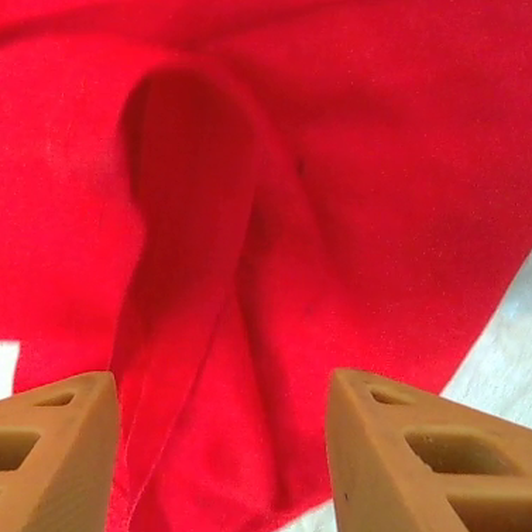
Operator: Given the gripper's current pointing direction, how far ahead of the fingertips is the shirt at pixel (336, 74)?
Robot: 5.7 cm along the approach axis.
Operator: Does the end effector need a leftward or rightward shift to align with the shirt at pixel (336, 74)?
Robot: Right for the shirt at pixel (336, 74).
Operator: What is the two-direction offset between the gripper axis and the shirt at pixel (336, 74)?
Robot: You'd move 2.5 cm right and 4.1 cm up.
